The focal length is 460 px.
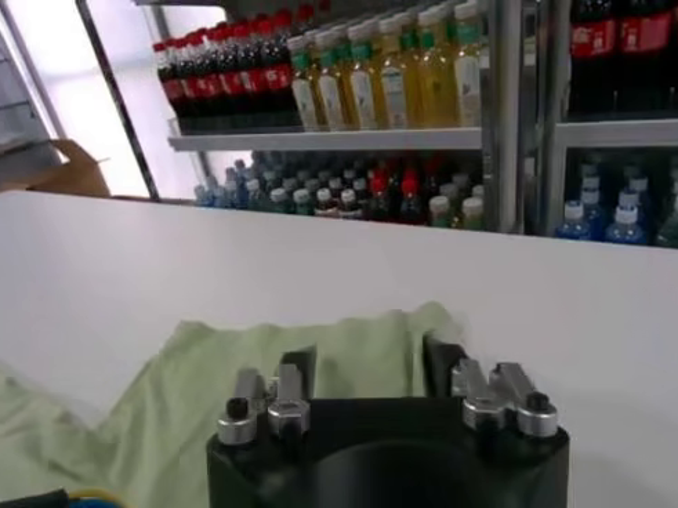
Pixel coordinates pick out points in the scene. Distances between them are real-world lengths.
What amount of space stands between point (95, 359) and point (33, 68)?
3142 millimetres

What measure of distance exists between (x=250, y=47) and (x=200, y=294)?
74.8 cm

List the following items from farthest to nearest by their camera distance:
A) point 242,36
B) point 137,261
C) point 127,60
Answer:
point 127,60, point 242,36, point 137,261

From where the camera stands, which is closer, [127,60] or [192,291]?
[192,291]

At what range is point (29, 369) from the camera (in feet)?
0.91

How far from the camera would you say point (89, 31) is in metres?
1.12

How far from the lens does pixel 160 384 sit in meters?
0.23

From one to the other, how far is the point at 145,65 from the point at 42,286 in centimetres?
212.7

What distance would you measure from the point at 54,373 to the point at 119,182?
9.579 feet

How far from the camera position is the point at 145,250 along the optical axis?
37.8 cm

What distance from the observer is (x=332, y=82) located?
31.19 inches

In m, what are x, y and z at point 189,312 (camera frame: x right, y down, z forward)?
(-0.090, 0.036, 0.283)

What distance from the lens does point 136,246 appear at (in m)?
0.39

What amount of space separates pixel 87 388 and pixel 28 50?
10.267ft

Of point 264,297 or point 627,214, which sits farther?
point 627,214

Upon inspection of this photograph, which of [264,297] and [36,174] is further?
[36,174]

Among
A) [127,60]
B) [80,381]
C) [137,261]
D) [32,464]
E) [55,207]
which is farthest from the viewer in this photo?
[127,60]

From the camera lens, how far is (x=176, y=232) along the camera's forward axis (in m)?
0.39

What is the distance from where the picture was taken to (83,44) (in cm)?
235.6

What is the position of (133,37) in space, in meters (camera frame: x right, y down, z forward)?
(-0.933, -0.980, 2.125)

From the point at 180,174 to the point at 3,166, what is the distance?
1.06 metres

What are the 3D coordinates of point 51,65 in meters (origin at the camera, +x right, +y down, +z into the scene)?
(-1.585, -1.040, 2.603)

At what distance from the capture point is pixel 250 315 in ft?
0.87
